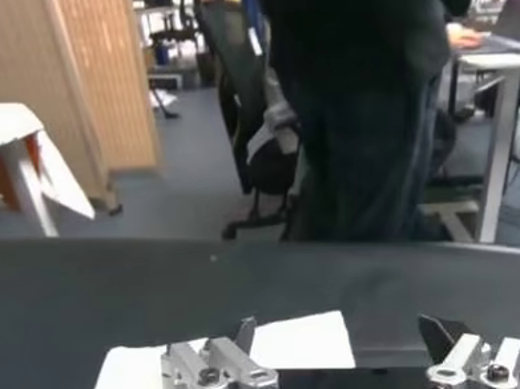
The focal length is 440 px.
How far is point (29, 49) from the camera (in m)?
1.847
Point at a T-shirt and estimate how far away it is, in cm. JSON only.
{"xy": [358, 21], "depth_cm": 68.3}
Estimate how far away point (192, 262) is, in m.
0.395
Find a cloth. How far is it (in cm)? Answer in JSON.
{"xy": [366, 130], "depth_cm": 77.3}
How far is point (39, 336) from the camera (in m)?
0.322
